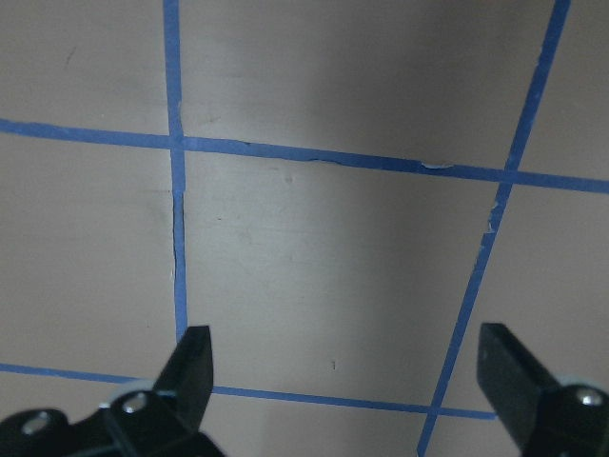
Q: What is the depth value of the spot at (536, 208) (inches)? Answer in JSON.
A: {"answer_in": 13}
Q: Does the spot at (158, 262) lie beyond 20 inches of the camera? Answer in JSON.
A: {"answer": false}
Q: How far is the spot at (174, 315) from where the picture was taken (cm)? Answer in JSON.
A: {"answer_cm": 38}
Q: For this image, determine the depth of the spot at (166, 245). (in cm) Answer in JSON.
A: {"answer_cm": 35}
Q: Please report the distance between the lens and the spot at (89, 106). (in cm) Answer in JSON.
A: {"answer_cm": 31}
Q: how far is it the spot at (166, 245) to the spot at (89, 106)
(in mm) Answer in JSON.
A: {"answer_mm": 115}
